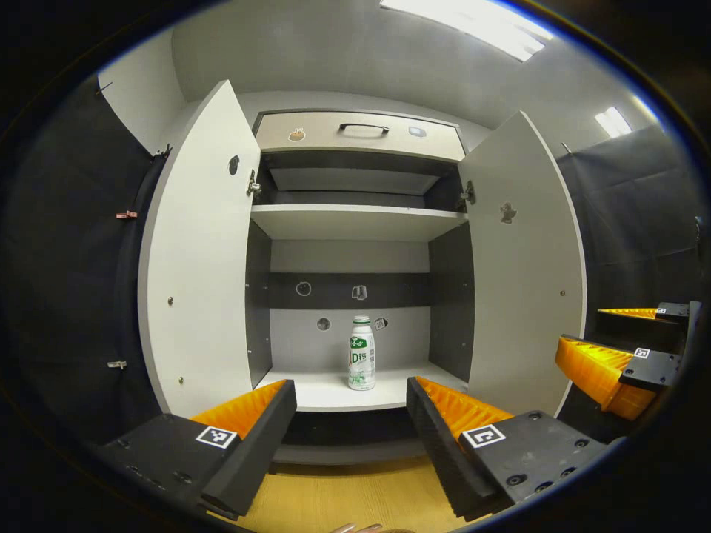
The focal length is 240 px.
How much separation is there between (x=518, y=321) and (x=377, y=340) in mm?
452

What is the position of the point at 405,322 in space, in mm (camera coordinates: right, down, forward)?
(157, 197, 708)

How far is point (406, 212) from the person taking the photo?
49.7 centimetres

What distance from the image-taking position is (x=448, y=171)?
0.56 metres

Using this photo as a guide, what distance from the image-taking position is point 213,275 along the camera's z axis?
29.0cm

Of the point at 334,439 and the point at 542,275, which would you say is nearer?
the point at 542,275

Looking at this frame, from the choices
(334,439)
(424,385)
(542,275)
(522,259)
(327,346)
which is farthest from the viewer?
(327,346)

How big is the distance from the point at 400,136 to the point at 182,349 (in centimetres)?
63.5

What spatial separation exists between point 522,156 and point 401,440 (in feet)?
2.59

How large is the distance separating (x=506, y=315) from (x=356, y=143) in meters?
0.52

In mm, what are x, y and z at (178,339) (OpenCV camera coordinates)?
(-188, 87, 189)

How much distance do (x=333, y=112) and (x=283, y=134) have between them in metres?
0.15

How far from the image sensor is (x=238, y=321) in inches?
14.44

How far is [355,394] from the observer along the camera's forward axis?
0.47 m

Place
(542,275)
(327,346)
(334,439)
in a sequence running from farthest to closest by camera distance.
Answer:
(327,346) > (334,439) > (542,275)

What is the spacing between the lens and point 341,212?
494 mm

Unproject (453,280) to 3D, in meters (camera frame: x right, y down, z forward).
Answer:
(0.257, 0.042, 0.581)

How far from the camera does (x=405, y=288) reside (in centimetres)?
71.9

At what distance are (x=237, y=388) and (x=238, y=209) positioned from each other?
13.89 inches

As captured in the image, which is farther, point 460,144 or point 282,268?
point 282,268

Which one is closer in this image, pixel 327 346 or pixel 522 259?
pixel 522 259

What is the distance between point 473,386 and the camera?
411mm

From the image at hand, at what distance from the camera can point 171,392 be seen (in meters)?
0.15
